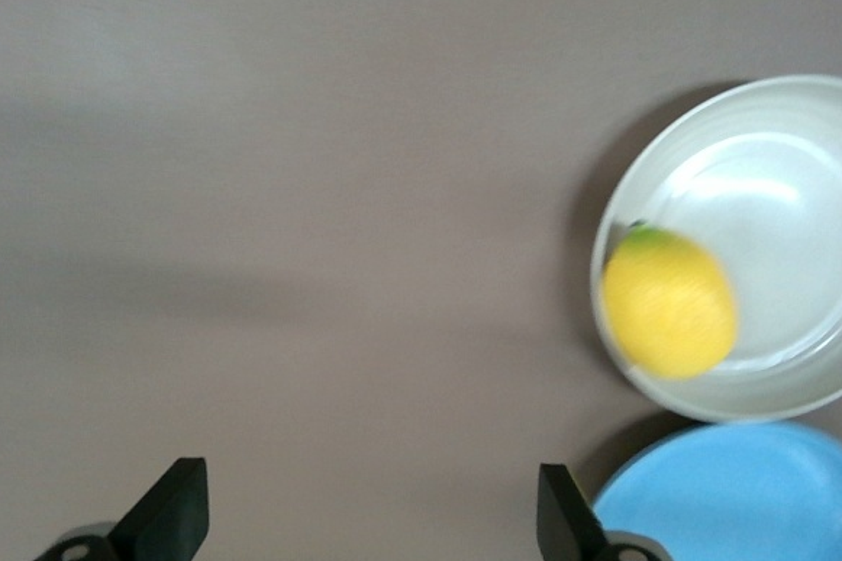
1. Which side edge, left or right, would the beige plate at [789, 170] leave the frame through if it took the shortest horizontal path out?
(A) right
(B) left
A
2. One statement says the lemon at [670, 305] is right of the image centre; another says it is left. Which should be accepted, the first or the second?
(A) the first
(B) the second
A
